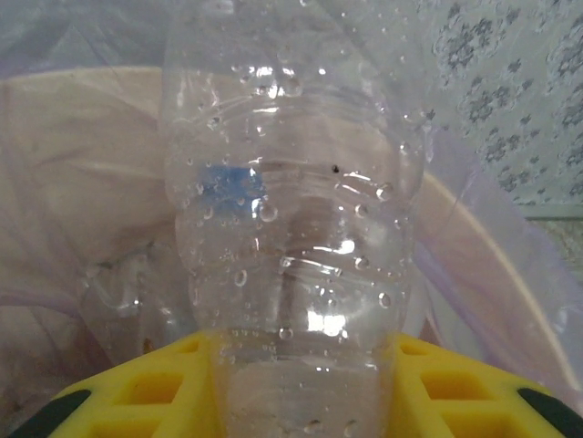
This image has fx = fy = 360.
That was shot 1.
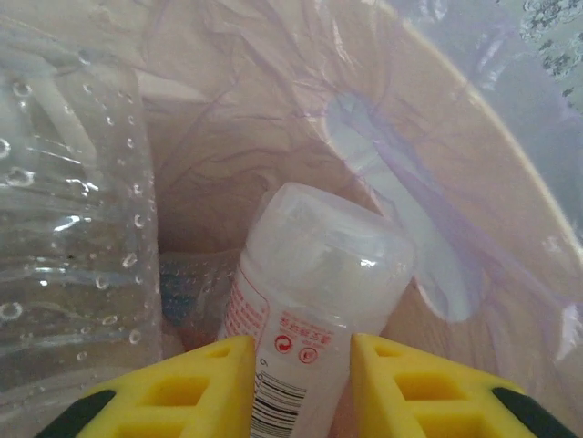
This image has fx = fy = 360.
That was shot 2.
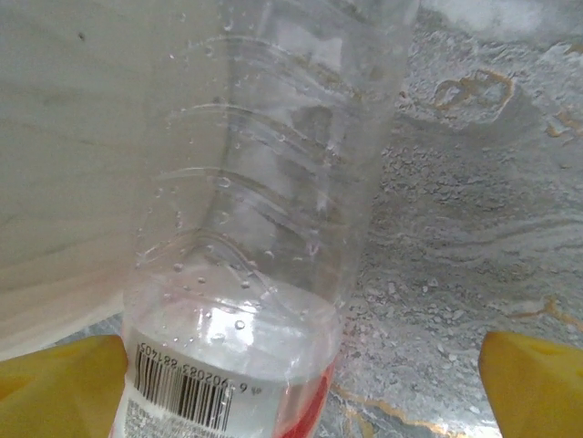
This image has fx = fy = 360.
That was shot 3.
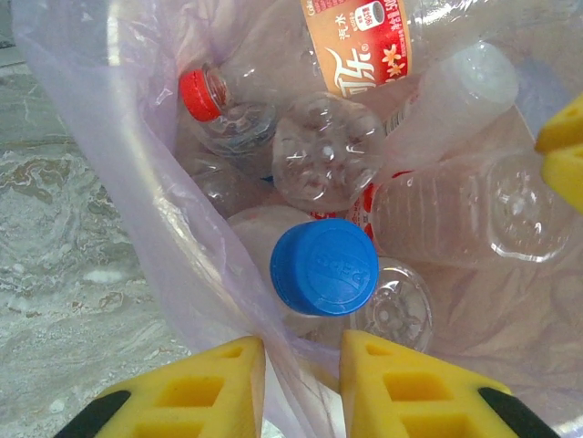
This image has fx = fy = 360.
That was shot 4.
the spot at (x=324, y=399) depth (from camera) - 0.093m
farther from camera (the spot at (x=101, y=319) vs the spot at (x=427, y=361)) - the spot at (x=101, y=319)
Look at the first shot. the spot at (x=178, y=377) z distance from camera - 0.069m
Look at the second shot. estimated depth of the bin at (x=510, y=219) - 0.103m
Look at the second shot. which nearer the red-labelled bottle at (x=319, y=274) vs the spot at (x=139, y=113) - the red-labelled bottle at (x=319, y=274)
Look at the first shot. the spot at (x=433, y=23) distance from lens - 0.303m
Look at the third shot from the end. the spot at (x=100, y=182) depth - 0.191m
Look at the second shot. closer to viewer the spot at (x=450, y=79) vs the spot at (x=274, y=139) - the spot at (x=450, y=79)
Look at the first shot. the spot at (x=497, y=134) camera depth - 0.421m
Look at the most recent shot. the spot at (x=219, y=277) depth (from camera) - 0.091m
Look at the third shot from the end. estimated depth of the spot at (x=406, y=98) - 0.121m
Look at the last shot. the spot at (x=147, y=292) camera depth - 0.355m
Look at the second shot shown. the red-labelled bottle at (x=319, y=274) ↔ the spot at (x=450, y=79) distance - 0.071m
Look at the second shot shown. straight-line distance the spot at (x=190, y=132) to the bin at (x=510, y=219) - 0.147m
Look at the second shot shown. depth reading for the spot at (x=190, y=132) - 0.182m
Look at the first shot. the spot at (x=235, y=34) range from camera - 0.136m
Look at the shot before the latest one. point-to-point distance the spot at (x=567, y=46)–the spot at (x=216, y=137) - 0.120m
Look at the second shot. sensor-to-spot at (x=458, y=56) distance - 0.106m
